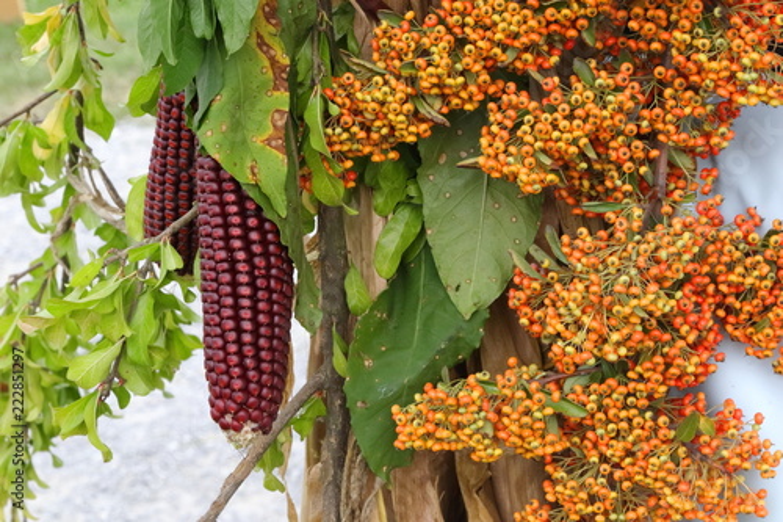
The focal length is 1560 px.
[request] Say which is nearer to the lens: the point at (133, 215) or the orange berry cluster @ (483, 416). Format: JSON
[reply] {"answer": "orange berry cluster @ (483, 416)"}
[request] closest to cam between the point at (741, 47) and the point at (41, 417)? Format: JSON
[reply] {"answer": "point at (741, 47)"}
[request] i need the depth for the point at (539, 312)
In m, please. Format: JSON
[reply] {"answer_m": 0.712}
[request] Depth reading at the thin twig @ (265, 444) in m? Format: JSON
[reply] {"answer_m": 0.770}
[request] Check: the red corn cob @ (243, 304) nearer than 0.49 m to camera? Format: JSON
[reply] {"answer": false}
